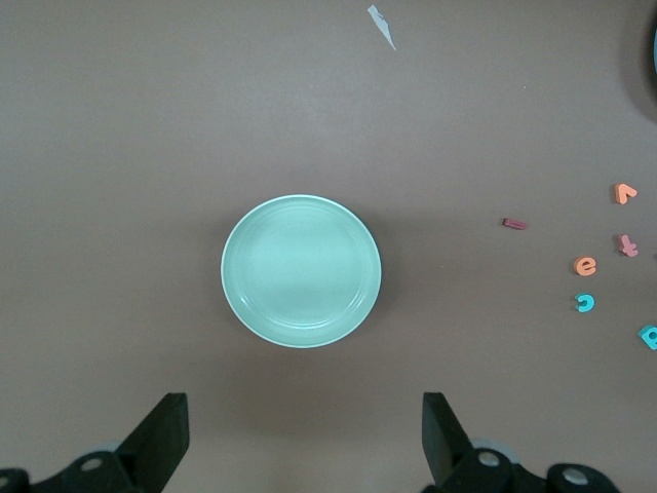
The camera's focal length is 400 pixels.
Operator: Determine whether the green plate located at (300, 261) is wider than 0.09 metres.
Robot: yes
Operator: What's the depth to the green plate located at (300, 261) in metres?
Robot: 0.505
